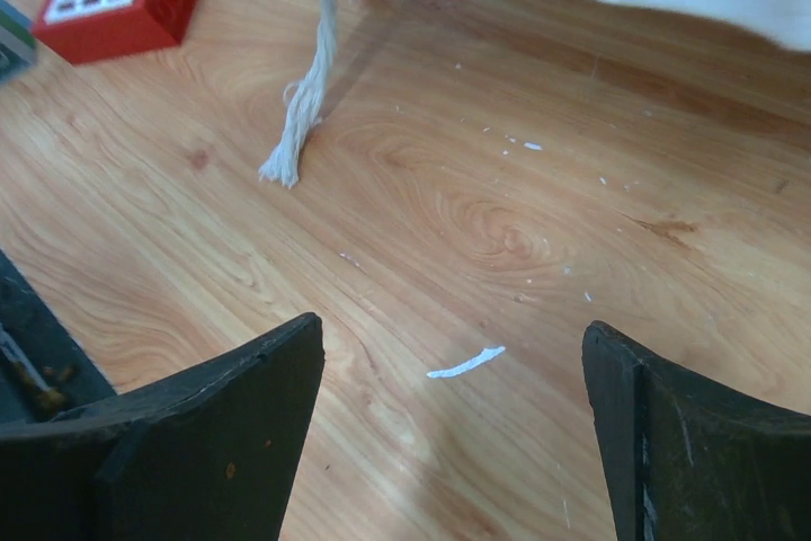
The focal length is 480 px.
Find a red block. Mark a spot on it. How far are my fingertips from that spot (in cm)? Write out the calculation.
Where the fingertips would meet: at (452, 326), depth: about 14.9 cm
Red block: at (92, 30), depth: about 32.4 cm
Ahead = object depth - fingertip depth = 32.4 - 14.9 = 17.5 cm
Right of the fingertips: about -25.1 cm
Down from the fingertips: about -17.8 cm
Total distance = sqrt(ahead^2 + right^2 + down^2) = sqrt(17.5^2 + (-25.1)^2 + (-17.8)^2) = 35.4 cm
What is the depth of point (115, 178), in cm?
29.6
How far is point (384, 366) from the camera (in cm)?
20.5
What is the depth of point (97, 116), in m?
0.325
